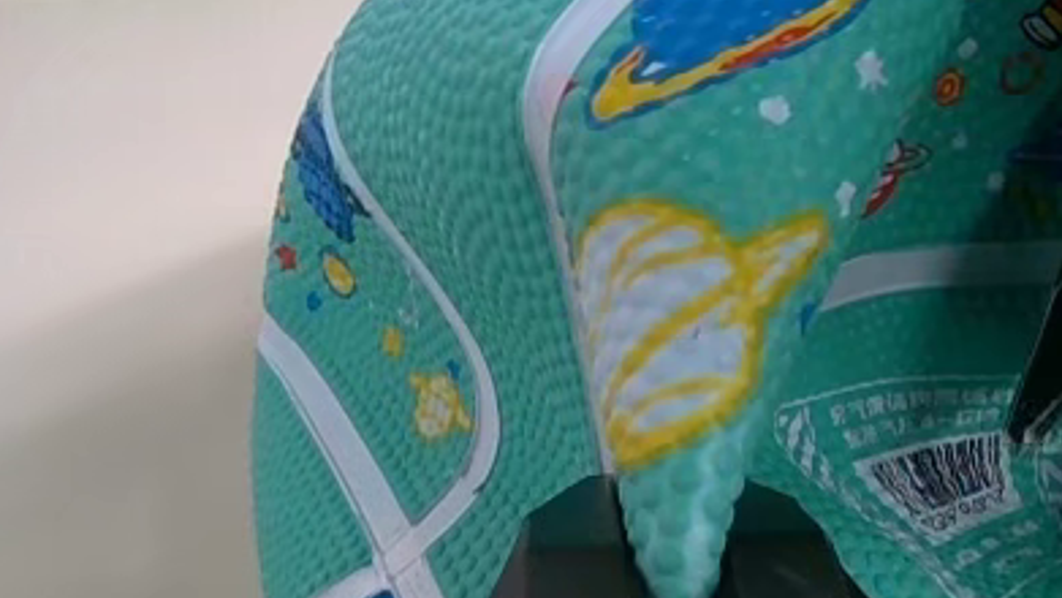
The breadth of the barcode sticker @ (954, 487) is about 0.5 in.
